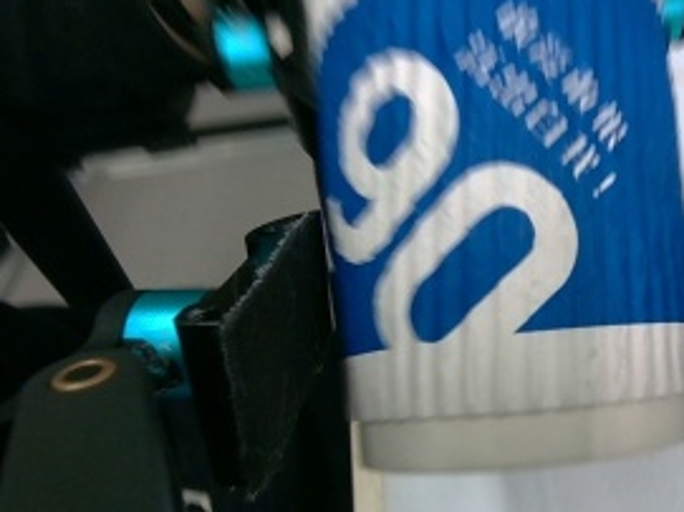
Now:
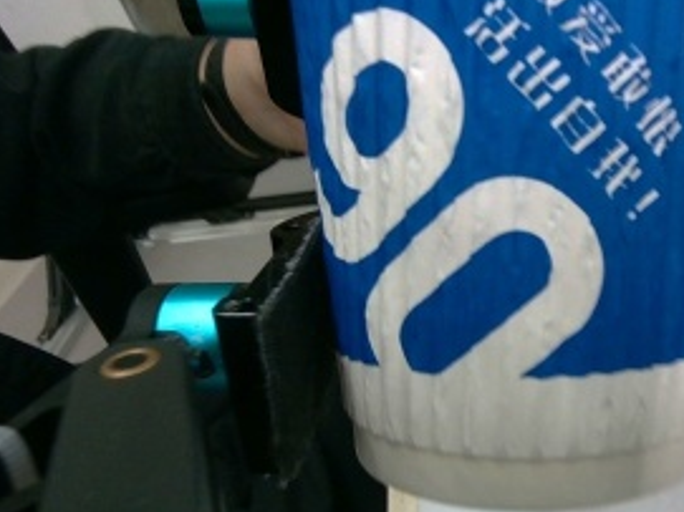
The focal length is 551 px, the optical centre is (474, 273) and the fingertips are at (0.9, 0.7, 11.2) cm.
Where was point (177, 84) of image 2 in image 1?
out of view
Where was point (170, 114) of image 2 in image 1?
[111, 20]
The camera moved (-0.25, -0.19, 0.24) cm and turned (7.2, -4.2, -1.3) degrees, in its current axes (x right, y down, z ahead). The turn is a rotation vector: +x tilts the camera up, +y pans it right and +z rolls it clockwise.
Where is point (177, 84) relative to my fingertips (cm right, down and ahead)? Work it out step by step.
In image 1: out of view, so can't triangulate
Depth ≈ 25.9 cm
Right of the camera ≈ -14.1 cm
Down from the camera ≈ -9.0 cm
Offset = (right, down, depth) - fingertips = (-14.1, -9.0, 25.9) - (0.9, 0.7, 11.2) = (-15.0, -9.7, 14.7) cm
Is that point where the fingertips would close? no
